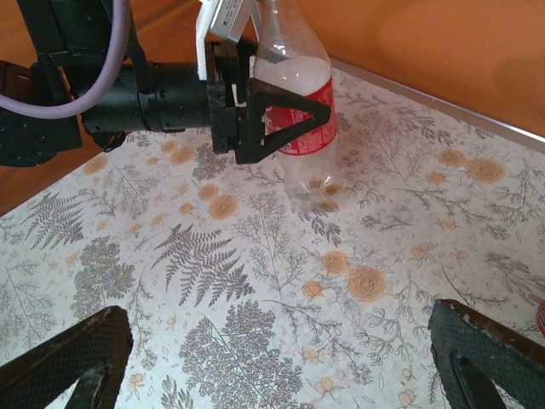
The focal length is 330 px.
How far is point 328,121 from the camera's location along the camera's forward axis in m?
0.291

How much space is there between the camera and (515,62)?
0.397m

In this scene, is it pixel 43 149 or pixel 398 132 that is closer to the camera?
pixel 43 149

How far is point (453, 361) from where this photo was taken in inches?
3.29

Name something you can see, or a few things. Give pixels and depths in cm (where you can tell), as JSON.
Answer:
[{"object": "desk", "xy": [255, 281], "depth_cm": 37.6}, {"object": "upright bottle", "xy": [312, 175]}]

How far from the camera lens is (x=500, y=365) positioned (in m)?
0.066

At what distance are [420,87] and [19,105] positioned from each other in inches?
20.66

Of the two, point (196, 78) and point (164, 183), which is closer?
point (196, 78)

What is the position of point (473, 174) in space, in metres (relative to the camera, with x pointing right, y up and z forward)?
(0.237, 0.040, 0.392)

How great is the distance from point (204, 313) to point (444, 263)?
0.260 metres

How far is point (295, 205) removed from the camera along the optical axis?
1.397 feet

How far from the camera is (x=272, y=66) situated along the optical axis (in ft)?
0.886

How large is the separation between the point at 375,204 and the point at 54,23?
0.341 metres

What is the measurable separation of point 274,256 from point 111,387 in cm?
30.8

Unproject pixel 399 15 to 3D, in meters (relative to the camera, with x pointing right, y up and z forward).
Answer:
(0.184, 0.281, 0.481)

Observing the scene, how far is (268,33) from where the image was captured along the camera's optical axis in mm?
256

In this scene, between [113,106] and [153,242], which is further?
[153,242]

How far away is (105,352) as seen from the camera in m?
0.082
